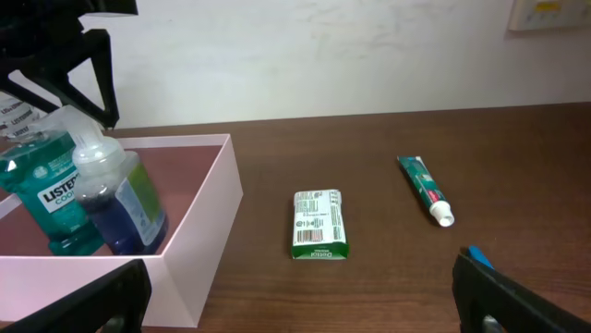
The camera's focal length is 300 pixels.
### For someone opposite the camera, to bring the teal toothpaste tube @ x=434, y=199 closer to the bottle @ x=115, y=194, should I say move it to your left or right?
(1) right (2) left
1

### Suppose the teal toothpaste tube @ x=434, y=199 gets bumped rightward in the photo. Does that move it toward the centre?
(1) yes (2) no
2

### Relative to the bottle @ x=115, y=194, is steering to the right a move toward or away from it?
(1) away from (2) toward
1

